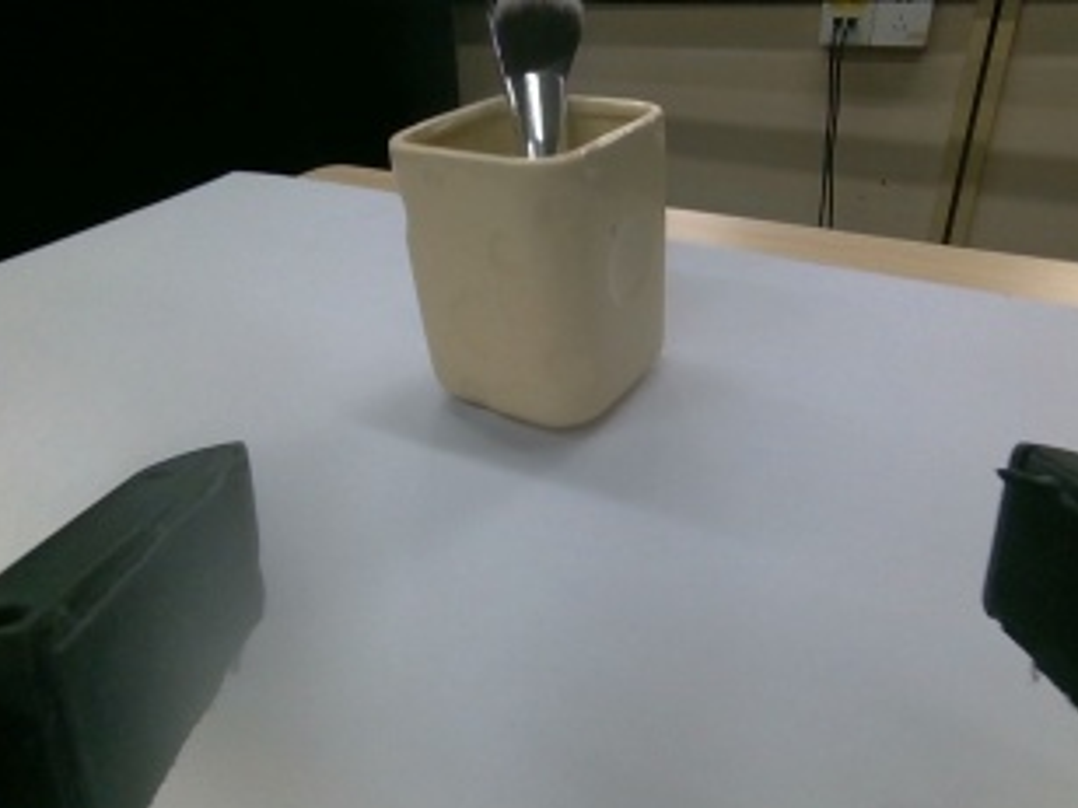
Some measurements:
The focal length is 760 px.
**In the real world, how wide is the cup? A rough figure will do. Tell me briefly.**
The estimated width of the cup is 10 centimeters.

